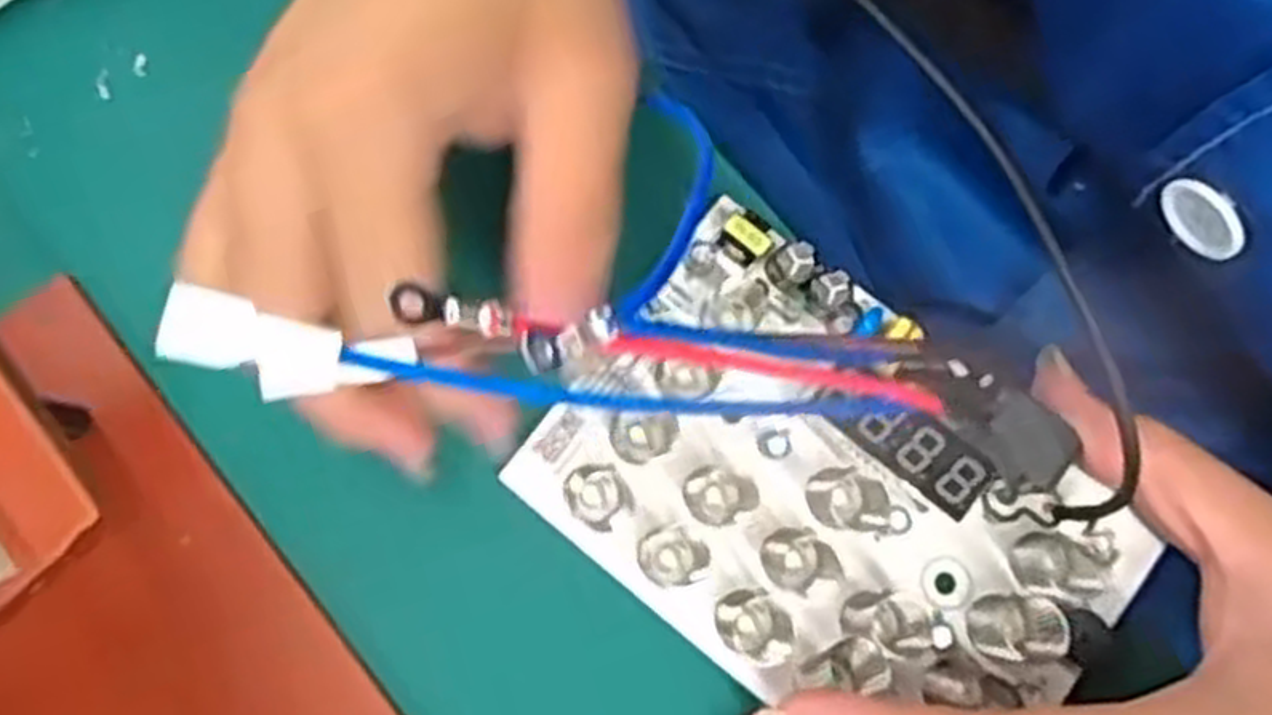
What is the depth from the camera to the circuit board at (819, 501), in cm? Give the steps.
Edge pixels: (669, 275), (1115, 626)
True span across the view ≈ 12.7 cm
Span in pixels = √((1115 − 669)² + (626 − 275)²) = 568 px
Focal length ≈ 1160 px
Depth = focal length × true span / span in pixels = 1160 × 12.7 / 568 = 25.9 cm
